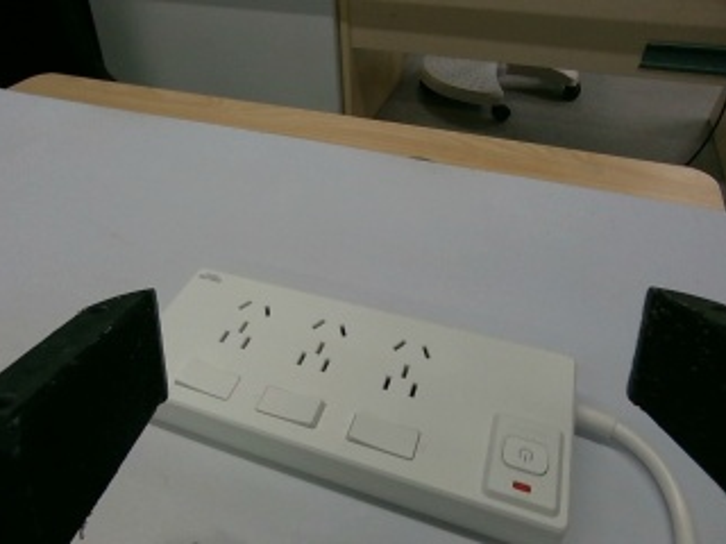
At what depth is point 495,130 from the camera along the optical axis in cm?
170.7

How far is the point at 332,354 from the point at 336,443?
0.047 metres

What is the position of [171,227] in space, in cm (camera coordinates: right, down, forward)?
(-14.2, -3.3, 36.0)

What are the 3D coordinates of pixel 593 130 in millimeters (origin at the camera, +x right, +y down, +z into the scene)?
(784, -484, 1695)

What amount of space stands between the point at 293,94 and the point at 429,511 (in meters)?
1.499

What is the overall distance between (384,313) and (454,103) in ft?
5.766

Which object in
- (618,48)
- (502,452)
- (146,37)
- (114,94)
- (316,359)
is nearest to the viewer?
(502,452)

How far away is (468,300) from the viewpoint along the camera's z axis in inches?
11.93

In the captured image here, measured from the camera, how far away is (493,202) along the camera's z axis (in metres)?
0.374

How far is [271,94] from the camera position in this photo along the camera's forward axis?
154.9cm

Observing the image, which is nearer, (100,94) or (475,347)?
(475,347)

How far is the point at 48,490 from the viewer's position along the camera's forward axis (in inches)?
2.39

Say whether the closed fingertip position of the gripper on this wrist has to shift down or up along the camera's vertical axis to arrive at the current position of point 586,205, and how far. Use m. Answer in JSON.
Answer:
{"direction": "up", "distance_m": 0.056}

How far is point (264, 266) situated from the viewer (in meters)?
0.327

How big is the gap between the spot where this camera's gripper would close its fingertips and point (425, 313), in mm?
186

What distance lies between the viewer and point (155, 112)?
543mm

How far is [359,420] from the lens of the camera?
21.4 cm

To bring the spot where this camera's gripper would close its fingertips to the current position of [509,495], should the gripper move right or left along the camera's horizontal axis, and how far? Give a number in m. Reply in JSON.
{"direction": "right", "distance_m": 0.050}

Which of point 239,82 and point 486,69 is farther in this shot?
point 486,69

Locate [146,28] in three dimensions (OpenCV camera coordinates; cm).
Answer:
(-67.5, -75.9, 150.9)

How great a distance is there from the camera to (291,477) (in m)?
0.223

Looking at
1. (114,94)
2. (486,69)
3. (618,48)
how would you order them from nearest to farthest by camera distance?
(114,94) → (618,48) → (486,69)

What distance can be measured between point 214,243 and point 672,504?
29.7 cm

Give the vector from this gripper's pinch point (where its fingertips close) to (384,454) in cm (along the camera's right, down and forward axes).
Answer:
(0.3, 6.9, 9.2)

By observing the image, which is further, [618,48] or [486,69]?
[486,69]

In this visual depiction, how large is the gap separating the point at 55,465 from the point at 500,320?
25.8 cm

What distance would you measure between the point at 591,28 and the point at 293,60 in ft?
2.637
